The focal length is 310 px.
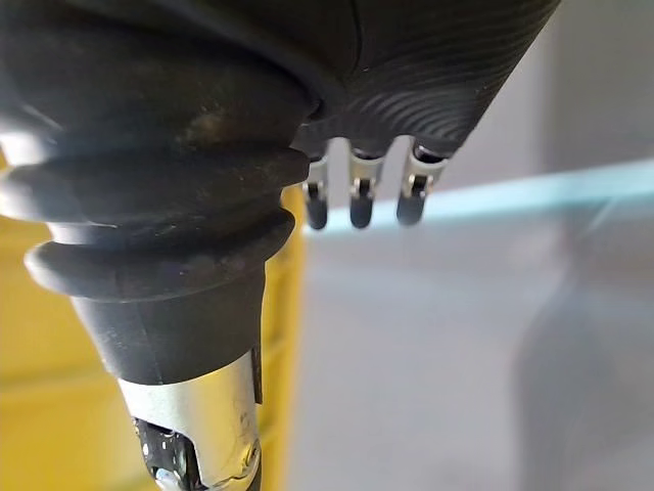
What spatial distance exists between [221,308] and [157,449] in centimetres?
4.6

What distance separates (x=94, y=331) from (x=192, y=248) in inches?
1.34

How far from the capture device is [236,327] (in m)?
0.076

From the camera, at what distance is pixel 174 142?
51 mm

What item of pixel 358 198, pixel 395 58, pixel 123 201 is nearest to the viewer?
pixel 123 201

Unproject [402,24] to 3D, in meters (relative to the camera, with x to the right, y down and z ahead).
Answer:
(0.016, -0.047, 0.062)

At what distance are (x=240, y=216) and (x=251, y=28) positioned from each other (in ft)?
0.106

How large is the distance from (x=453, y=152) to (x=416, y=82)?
49mm

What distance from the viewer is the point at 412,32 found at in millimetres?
65

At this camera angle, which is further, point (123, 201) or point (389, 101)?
point (389, 101)

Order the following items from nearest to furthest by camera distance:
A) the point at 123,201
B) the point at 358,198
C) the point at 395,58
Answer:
the point at 123,201 < the point at 395,58 < the point at 358,198

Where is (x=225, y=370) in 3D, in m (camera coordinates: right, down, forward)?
(-0.024, 0.029, 0.079)

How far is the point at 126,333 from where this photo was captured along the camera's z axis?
0.069 metres

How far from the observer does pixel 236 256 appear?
0.210 ft

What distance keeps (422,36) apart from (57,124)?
0.070m

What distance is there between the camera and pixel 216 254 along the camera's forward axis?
0.062 meters

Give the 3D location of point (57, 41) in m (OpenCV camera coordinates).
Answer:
(-0.033, -0.027, 0.038)

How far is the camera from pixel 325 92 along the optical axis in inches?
2.67

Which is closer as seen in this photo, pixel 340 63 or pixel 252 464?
pixel 340 63

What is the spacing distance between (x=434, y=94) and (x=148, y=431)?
0.119 metres

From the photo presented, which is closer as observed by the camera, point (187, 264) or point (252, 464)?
point (187, 264)

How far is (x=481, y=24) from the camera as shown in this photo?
66 mm

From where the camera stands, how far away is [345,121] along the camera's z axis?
0.097 metres
